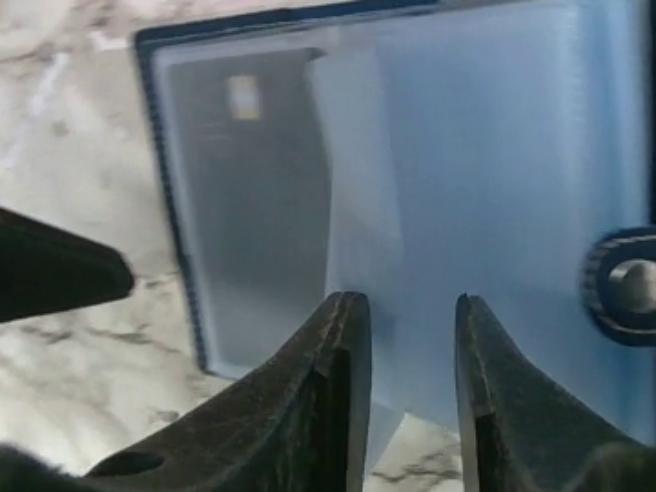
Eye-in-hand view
Question: How far away does the point at (x=287, y=285) sit from the point where this was shot?
Answer: 21.1 centimetres

Question: dist the point at (x=374, y=460) to the point at (x=496, y=8)?
Answer: 12.9 centimetres

Question: How far does the point at (x=61, y=279) sit from the point at (x=316, y=235)?
Answer: 6.1 centimetres

Question: Work out how far the point at (x=370, y=141) is from the point at (x=308, y=327).
Answer: 6.4 centimetres

Question: farther from camera: the point at (x=496, y=8) or the point at (x=316, y=235)?
Answer: the point at (x=316, y=235)

Question: Is it the point at (x=374, y=460) or the point at (x=370, y=141) that's farther from the camera?
Answer: the point at (x=374, y=460)

Question: Tell me the distance from the viewpoint to the point at (x=61, y=279).
Answer: 19.7 centimetres

